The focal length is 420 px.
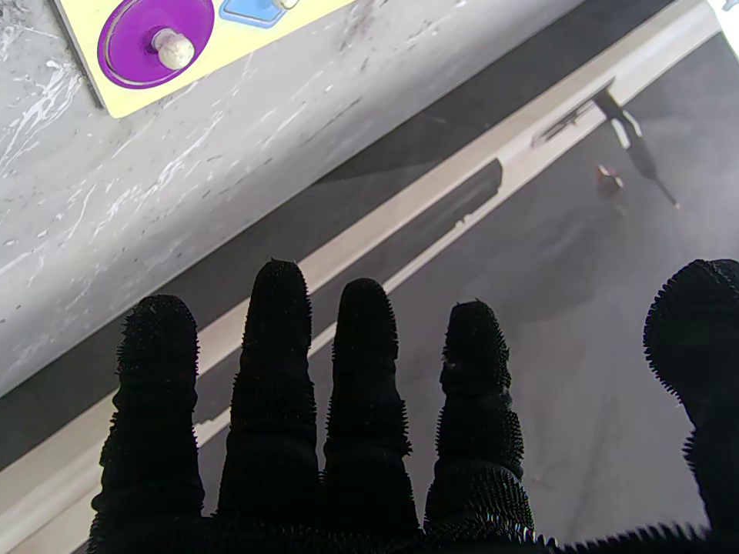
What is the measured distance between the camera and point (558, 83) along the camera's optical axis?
714 millimetres

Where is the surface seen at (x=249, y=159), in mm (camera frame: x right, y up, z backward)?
(-97, 94, -336)

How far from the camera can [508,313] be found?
633 millimetres

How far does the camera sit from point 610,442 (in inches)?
26.08

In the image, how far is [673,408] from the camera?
2.337ft

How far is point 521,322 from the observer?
64.0cm

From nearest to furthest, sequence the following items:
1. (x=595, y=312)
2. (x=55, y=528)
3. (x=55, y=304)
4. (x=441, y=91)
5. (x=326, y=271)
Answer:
1. (x=55, y=304)
2. (x=55, y=528)
3. (x=326, y=271)
4. (x=441, y=91)
5. (x=595, y=312)

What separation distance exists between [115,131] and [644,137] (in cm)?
87.0

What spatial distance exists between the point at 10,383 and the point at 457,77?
0.633m

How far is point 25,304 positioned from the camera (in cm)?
27.5

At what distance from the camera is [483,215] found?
2.094ft

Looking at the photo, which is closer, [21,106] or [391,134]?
[21,106]

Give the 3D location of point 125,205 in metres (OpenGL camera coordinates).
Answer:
(-0.153, 0.045, -0.260)

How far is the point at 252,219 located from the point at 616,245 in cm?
60.2

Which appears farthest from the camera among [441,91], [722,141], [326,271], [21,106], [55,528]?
[722,141]

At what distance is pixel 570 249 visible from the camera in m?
0.689

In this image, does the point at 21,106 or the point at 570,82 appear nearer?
the point at 21,106

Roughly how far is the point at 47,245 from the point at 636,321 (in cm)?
79.9

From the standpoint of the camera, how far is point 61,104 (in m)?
0.158

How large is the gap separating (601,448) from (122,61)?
757mm

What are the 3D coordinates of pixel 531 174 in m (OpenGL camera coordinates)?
(0.257, 0.163, -0.678)

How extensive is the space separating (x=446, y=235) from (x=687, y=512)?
60.6 centimetres
